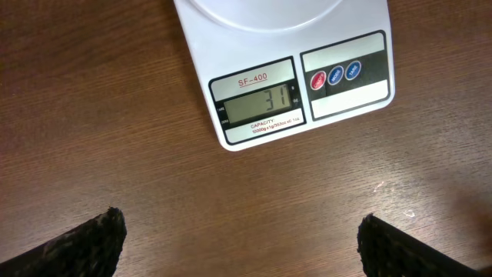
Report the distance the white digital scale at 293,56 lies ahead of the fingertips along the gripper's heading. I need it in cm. ~12.8 cm
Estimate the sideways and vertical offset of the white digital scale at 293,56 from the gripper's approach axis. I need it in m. 0.036 m right, then 0.045 m up
